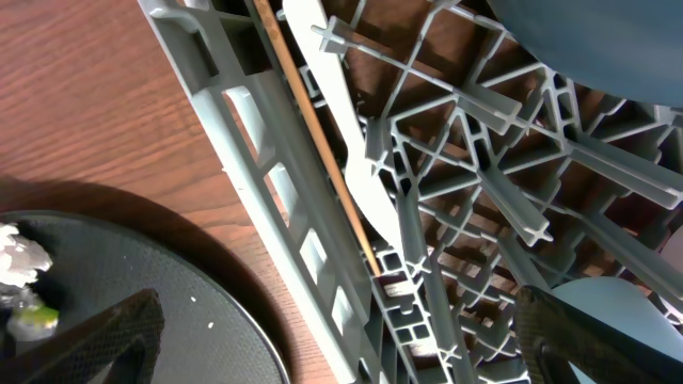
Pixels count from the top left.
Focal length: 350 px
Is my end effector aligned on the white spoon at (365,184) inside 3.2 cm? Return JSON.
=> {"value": true}
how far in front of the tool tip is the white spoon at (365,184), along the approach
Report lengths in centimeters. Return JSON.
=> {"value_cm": 12.3}
